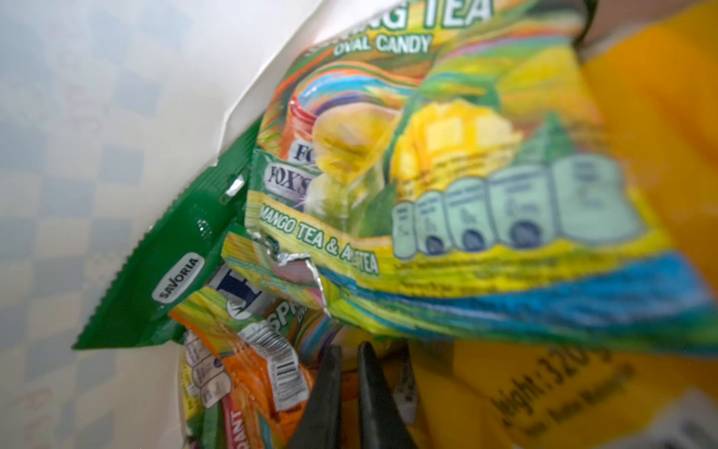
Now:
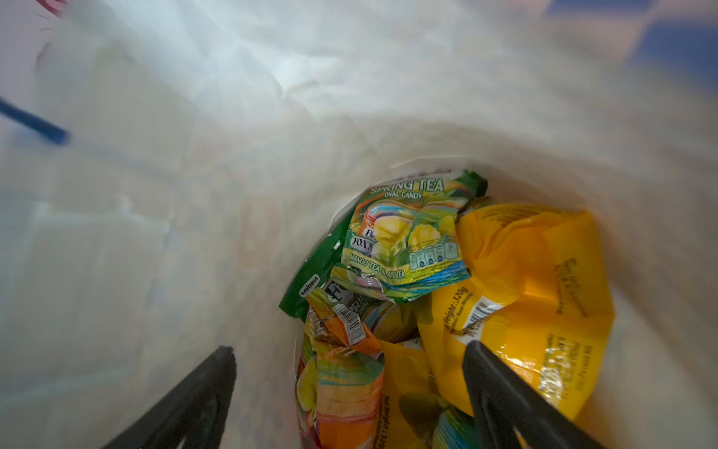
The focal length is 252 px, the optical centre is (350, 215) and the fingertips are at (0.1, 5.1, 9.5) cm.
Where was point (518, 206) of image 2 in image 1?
out of view
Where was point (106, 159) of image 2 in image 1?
out of view
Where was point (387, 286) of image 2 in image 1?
[341, 283]
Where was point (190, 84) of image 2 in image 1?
out of view
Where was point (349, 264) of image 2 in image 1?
[258, 230]
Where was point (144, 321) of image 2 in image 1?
out of view
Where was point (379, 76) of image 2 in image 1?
out of view
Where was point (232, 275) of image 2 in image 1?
out of view
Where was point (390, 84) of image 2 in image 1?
out of view
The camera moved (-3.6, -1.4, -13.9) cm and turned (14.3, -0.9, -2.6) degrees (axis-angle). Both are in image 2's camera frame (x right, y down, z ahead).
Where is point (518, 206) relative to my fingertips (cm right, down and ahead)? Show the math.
Match in image 1: out of view, so can't triangulate
Depth by eye ≈ 17.0 cm
Right of the camera = (x - centre x) · depth / focal length = (518 - 350) · 17.0 / 252 = 11.3 cm
Down from the camera = (y - centre y) · depth / focal length = (206 - 215) · 17.0 / 252 = -0.6 cm
From the fingertips = (right, down, depth) - fingertips = (11.3, -0.6, 17.0) - (0.1, 5.1, 9.5) = (11.2, -5.7, 7.5) cm
Between the fingers? no
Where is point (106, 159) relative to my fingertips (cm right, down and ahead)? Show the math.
Match in image 1: out of view, so can't triangulate
Depth by eye ≈ 8.8 cm
Right of the camera ≈ -8.6 cm
Down from the camera ≈ -1.8 cm
From the fingertips = (right, down, depth) - fingertips = (-8.6, -1.8, 8.8) - (0.1, 5.1, 9.5) = (-8.7, -6.9, -0.7) cm
Between the fingers? no
